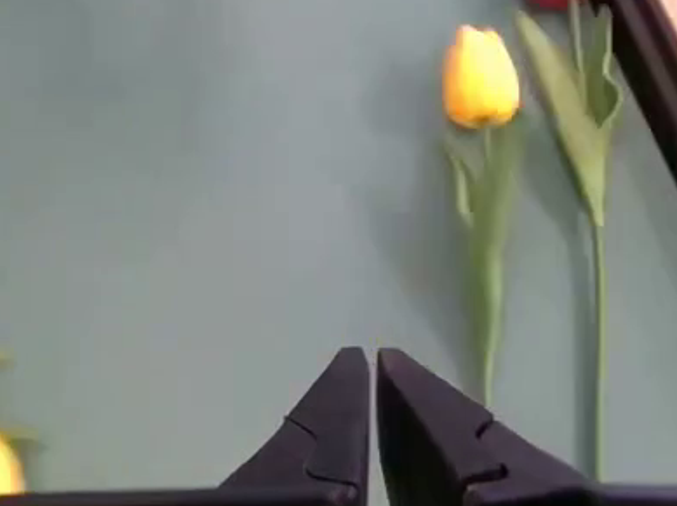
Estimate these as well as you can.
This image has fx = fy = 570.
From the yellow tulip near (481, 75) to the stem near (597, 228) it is 8.6 cm.
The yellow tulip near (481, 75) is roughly 3.3 cm across.
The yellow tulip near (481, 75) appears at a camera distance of 25.2 cm.
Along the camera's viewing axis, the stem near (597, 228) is 25.2 cm out.
